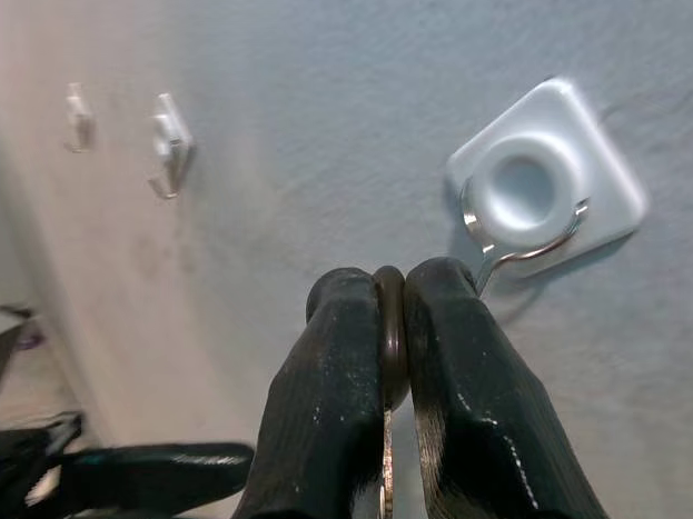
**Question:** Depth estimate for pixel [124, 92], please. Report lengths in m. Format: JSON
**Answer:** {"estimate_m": 0.309}

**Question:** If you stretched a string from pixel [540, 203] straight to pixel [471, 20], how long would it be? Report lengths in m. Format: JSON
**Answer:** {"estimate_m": 0.051}

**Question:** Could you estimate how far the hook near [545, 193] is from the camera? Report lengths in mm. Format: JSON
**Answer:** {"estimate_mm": 111}

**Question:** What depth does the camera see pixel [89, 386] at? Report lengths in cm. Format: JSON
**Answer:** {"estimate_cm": 91.1}

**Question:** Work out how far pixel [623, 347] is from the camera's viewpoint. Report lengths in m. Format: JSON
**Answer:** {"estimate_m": 0.112}

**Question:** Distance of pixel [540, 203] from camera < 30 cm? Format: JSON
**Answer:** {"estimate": true}

